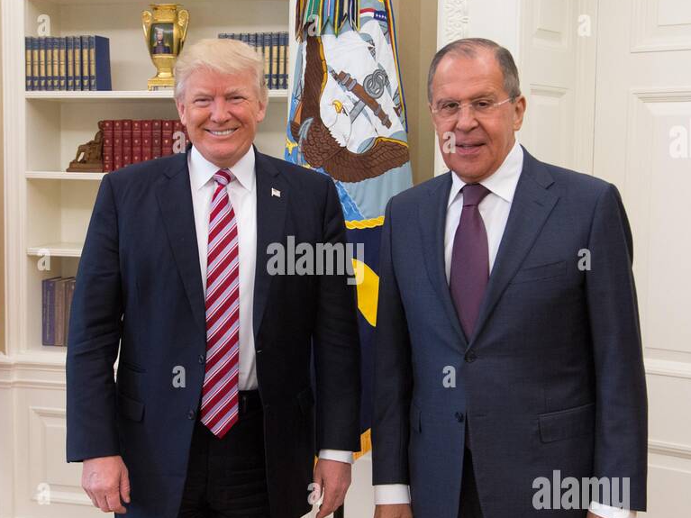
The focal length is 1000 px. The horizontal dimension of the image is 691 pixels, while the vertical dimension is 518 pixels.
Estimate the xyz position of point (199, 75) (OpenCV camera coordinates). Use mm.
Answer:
(-294, -369, 2024)

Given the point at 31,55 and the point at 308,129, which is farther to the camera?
the point at 31,55

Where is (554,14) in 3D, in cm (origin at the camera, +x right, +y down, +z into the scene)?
(66, -77, 320)

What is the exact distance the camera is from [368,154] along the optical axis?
306 cm

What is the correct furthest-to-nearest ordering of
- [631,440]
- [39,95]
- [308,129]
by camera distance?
[39,95] > [308,129] > [631,440]

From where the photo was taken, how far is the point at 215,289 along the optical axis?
6.75 ft

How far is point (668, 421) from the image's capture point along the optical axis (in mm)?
3216

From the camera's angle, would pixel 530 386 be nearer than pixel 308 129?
Yes

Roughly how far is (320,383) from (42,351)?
6.76 feet

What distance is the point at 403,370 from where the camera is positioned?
6.71 feet

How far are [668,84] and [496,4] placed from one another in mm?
600

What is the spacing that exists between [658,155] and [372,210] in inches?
36.8

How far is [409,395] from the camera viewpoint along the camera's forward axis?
206 centimetres

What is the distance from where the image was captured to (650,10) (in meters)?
3.21

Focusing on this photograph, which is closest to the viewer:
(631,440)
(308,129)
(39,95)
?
(631,440)

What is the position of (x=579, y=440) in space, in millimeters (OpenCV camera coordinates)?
(441, 343, 1886)

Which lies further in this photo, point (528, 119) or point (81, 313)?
point (528, 119)

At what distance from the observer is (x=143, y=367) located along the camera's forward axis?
6.78ft

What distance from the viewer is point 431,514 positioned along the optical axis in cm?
195

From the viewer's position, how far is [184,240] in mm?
2045

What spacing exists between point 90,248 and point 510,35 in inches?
62.1

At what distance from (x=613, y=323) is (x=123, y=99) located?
2558 millimetres

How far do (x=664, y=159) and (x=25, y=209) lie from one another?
233 cm
